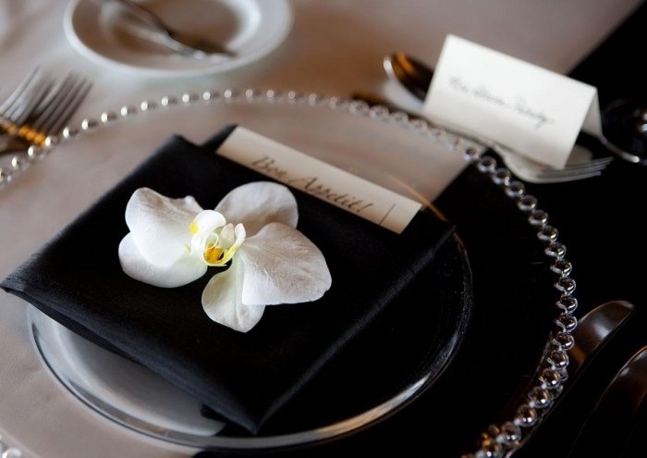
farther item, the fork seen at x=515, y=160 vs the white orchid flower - the fork
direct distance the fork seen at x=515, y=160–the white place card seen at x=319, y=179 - 115 millimetres
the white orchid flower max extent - 91 millimetres
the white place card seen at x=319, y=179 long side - 103 millimetres
